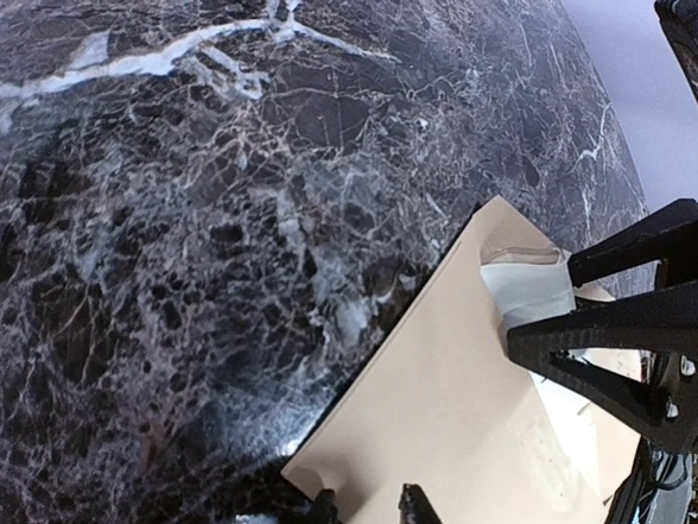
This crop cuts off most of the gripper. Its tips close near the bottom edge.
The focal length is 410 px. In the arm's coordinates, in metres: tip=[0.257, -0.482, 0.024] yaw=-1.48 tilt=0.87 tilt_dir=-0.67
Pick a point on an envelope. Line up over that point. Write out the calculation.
Envelope: pixel (444, 416)
Going straight down, the gripper lands at: (371, 503)
Gap right in the image ≈ 0.037 m
Gap up in the image ≈ 0.018 m
Image right, in the arm's axes = (cos(yaw), sin(yaw)) = (cos(-1.48), sin(-1.48)) = (0.091, -0.996)
Image up, in the arm's axes = (-sin(yaw), cos(yaw)) = (0.996, 0.091)
Move = gap right × image right + gap up × image up = 0.037 × (0.091, -0.996) + 0.018 × (0.996, 0.091) = (0.021, -0.035) m
Goal = tip + move = (0.257, -0.482) + (0.021, -0.035) = (0.278, -0.517) m
Distance to move = √(0.021² + (-0.035)²) = 0.041 m
Lined up before moving (within 0.02 m)? 0.041 ≥ 0.02, so no
